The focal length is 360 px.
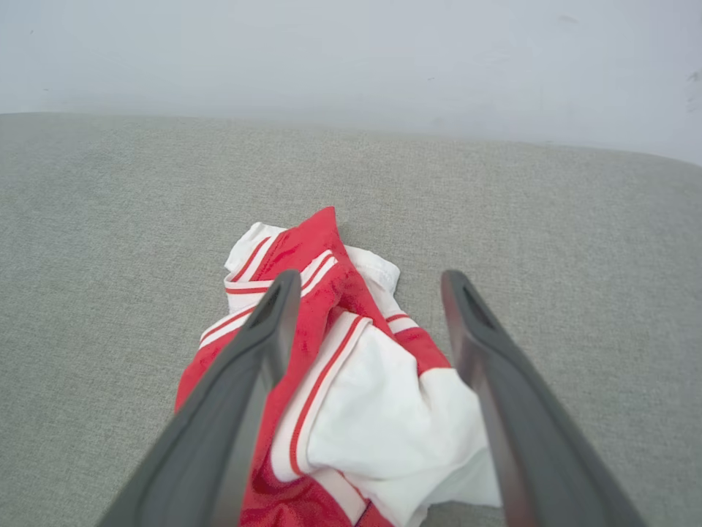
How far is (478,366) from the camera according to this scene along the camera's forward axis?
0.078 m

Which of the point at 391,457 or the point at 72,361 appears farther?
the point at 72,361

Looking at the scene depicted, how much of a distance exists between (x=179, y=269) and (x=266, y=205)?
9.2cm

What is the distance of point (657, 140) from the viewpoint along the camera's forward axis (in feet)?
1.664

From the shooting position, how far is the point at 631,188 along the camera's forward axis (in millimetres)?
328

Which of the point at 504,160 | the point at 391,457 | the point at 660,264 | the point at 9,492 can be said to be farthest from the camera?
the point at 504,160

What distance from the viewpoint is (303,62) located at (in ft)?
1.794

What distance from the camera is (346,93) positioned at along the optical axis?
22.46 inches

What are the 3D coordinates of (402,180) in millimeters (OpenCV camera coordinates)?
(50, -81, 344)

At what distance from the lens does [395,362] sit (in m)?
0.177

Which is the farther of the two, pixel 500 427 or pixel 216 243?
pixel 216 243

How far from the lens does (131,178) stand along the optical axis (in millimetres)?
369

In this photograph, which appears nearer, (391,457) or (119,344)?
(391,457)

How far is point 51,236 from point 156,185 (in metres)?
0.099

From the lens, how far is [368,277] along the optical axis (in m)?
0.252

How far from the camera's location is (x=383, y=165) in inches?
14.30

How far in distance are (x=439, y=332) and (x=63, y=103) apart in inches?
34.91

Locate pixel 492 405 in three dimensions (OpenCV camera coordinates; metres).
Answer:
(0.029, 0.029, 0.071)

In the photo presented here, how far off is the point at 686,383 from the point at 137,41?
809mm

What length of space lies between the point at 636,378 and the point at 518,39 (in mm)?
444

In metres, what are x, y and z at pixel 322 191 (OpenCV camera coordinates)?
(-0.027, -0.068, 0.336)

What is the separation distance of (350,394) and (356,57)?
0.512 m

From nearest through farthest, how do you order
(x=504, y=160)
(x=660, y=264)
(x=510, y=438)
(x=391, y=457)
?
(x=510, y=438), (x=391, y=457), (x=660, y=264), (x=504, y=160)
